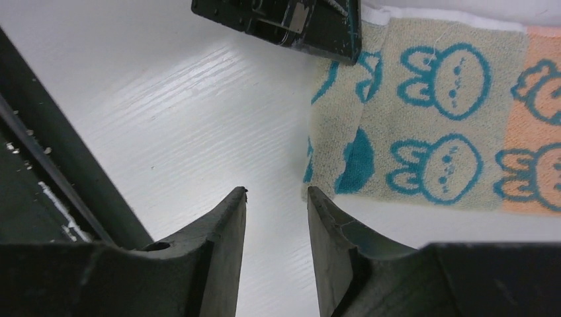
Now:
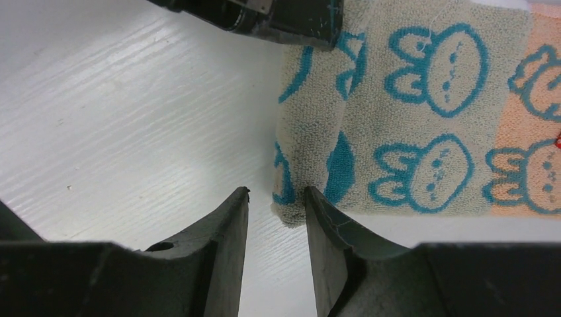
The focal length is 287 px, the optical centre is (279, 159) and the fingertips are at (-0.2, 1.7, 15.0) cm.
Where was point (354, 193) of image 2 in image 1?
[374, 181]
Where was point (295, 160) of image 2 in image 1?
[318, 146]
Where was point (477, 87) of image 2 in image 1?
[482, 95]
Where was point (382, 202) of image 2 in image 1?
[398, 190]
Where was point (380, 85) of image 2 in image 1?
[394, 92]
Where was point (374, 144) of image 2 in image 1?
[390, 141]
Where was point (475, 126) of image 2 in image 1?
[483, 129]
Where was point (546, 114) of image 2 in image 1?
[553, 120]
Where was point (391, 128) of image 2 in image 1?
[404, 127]
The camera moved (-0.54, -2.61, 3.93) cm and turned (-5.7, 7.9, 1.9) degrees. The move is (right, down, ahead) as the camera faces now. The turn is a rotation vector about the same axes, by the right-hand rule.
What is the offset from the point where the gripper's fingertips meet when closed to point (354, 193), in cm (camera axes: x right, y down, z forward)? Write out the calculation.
Match in image 1: (374, 181)
Lens distortion: small
Corrected for the turn = (374, 181) rotated by (5.7, -7.9, -1.9) degrees = (332, 150)
Parallax in y = 150 - 193 = -43 px
Pixels from centre = 150 - 159 = -9 px
Depth = (focal length * move down - pixels from centre * move ahead) / parallax = (287 * (-2.61) - (-9) * 3.93) / (-43) = (-749.07 - (-35.37)) / (-43) = -713.7 / (-43) = 16.6 cm
Right of the camera = (x - centre x) * depth / focal length = (354 - 279) * 16.6 / 287 = 4.3 cm
Down from the camera = (y - centre y) * depth / focal length = (193 - 159) * 16.6 / 287 = 2.0 cm
Offset = (right, down, depth) - fingertips = (4.3, 2.0, 16.6) - (-0.2, 1.7, 15.0) = (4.5, 0.3, 1.6) cm
Between the fingers? maybe
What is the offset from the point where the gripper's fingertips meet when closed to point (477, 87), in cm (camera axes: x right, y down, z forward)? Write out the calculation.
Match in image 1: (482, 95)
Lens distortion: small
Corrected for the turn = (482, 95) rotated by (5.7, -7.9, -1.9) degrees = (430, 65)
Parallax in x = 430 - 477 = -47 px
Pixels from centre = 430 - 279 = 151 px
Depth = (focal length * move right - pixels from centre * move ahead) / parallax = (287 * (-0.54) - 151 * 3.93) / (-47) = (-154.98 - 593.43) / (-47) = -748.41 / (-47) = 15.9 cm
Right of the camera ≈ 11.1 cm
Down from the camera ≈ -4.1 cm
Offset = (right, down, depth) - fingertips = (11.1, -4.1, 15.9) - (-0.2, 1.7, 15.0) = (11.3, -5.8, 0.9) cm
Between the fingers? no
